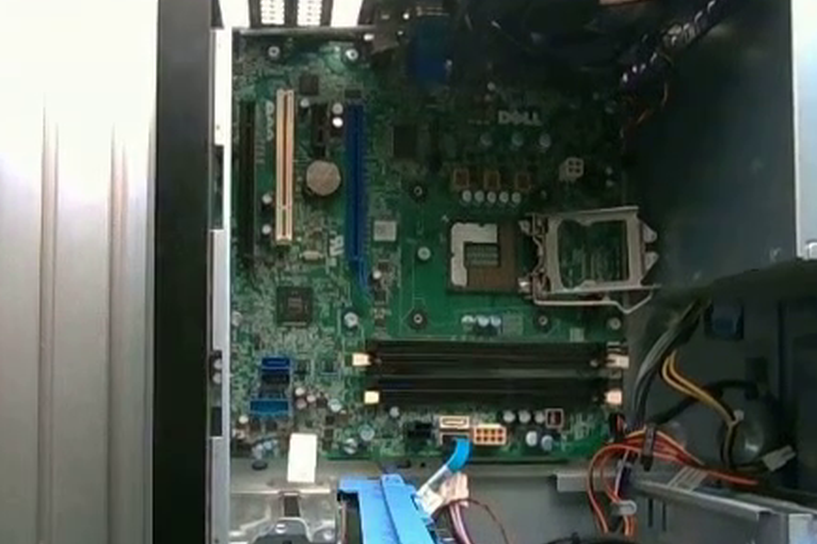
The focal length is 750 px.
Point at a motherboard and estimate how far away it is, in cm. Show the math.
Position in the image: (441, 258)
Edges: (442, 83), (442, 452)
Size in pixels = 452 − 83 = 369 px
Physical size ≈ 21.8 cm
Distance = focal length × physical size ÷ size in pixels = 750 × 21.8 ÷ 369 = 44.3 cm
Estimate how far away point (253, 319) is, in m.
0.426
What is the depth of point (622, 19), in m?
0.361
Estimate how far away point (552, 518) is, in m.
0.453
